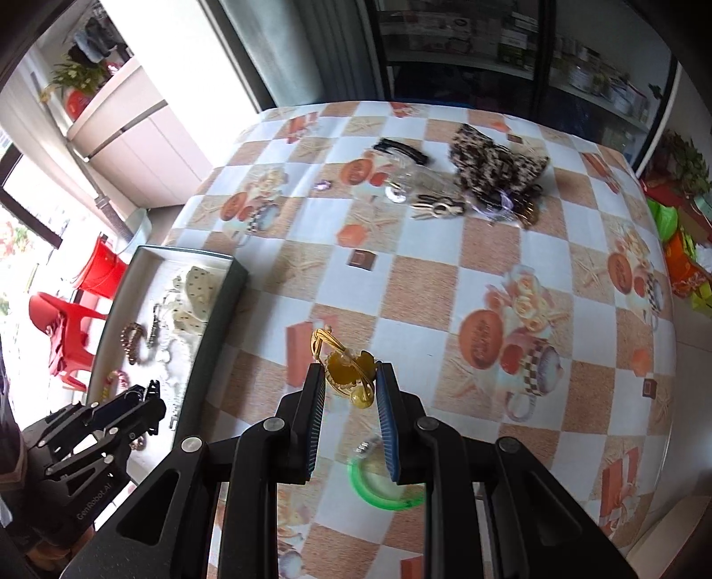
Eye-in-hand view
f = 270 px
**Depth to point <299, 514>, please.
A. 33 centimetres B. 19 centimetres**
B

**Determine whether point <291, 165> is positioned farther from the camera than point <374, 444>.
A. No B. Yes**
B

**farther from camera: point <139, 222> than point <446, 319>?
A. Yes B. No**
A

**Distance of point <196, 281> from camera < 10 centimetres?
A. Yes B. No**
B

**From the camera, how far is point <430, 161>?
A. 46 centimetres B. 31 centimetres C. 21 centimetres**
B

**Please compute the straight-line distance between point <299, 514> and point <430, 161>.
A. 80 centimetres B. 42 centimetres**
B

